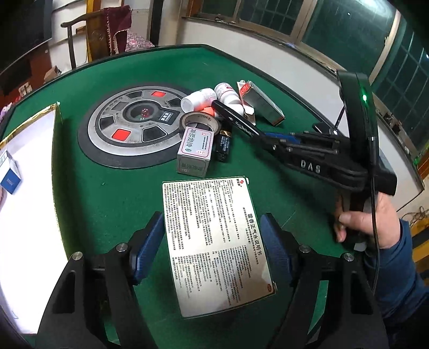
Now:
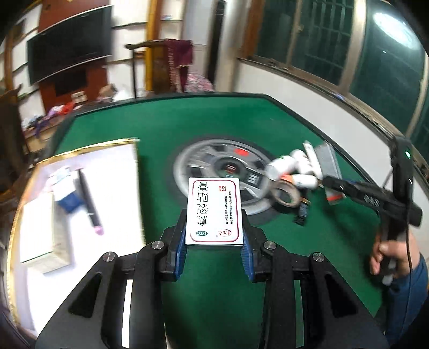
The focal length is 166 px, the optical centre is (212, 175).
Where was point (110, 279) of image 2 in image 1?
on the gripper
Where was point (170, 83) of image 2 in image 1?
[109, 51]
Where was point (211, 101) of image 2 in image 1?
[142, 56]
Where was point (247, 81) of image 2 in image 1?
[193, 37]
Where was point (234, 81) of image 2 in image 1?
[179, 39]
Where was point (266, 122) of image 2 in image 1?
[195, 66]
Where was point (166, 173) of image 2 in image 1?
[82, 129]
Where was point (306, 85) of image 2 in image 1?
[254, 36]
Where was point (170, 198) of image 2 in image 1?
[83, 150]
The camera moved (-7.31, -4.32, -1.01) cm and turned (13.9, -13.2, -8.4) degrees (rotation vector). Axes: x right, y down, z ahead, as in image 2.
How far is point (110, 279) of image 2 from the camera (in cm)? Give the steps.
Match in image 1: it moves with the camera, so can't triangulate
Estimated depth ~ 5.0 cm
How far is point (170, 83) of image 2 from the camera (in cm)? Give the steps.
Match in image 1: (109, 51)
Lens distortion: too large to triangulate
Estimated depth ~ 99.6 cm
